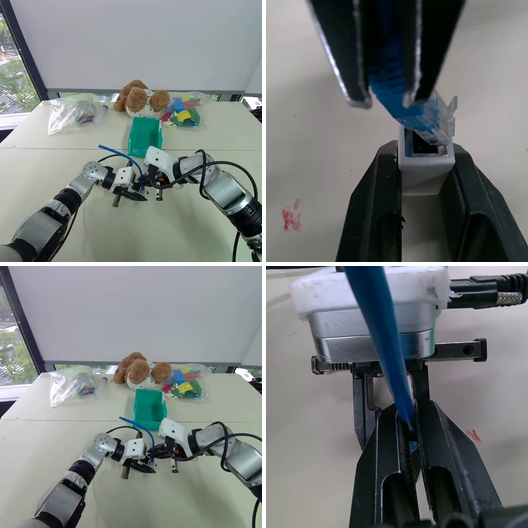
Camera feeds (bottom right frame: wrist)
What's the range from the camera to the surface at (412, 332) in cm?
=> 8.8
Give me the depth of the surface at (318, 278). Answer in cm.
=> 8.0
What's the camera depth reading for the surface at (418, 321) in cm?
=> 8.6
